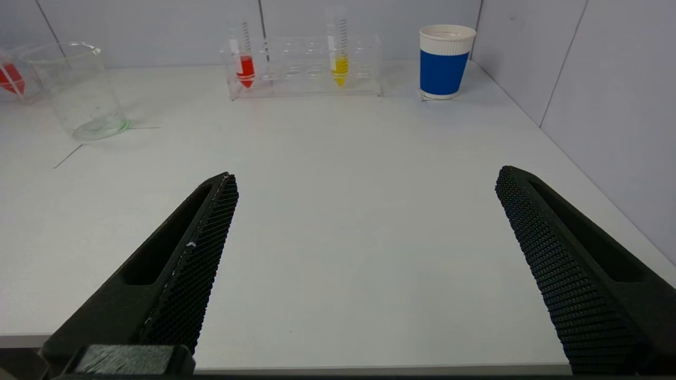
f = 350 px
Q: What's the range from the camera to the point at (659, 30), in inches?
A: 10.9 in.
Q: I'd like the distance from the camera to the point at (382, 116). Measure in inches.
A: 18.8 in.
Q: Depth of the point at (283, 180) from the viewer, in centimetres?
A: 36.7 cm.
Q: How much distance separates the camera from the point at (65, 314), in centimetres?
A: 24.5 cm.
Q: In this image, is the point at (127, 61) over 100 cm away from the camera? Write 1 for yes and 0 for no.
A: 0
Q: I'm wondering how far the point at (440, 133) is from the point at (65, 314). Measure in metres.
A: 0.413 m.
